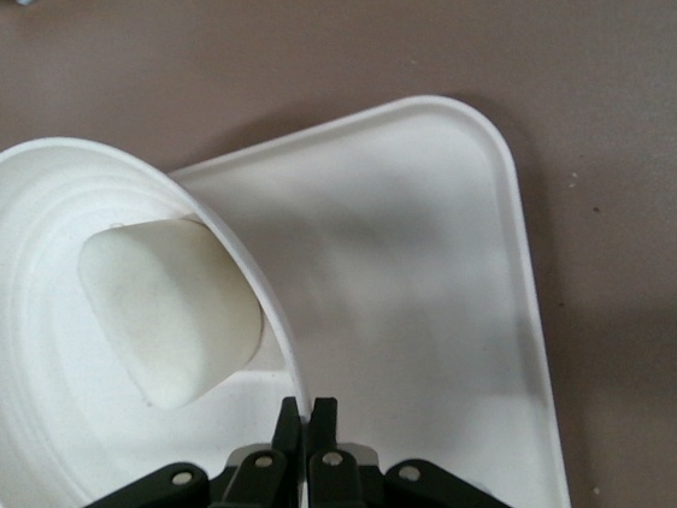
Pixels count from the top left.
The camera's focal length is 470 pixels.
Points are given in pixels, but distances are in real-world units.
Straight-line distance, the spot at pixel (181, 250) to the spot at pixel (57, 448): 6.1 in.
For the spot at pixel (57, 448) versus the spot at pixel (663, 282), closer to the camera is the spot at pixel (663, 282).
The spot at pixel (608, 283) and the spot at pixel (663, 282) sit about 0.6 in from each other.
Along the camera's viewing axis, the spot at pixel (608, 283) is 6.3 in out.
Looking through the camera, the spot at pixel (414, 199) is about 7.2 in away.
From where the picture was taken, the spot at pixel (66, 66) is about 10.7 in away.
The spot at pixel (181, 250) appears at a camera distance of 6.6 in.
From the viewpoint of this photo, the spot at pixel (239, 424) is 8.1 in away.
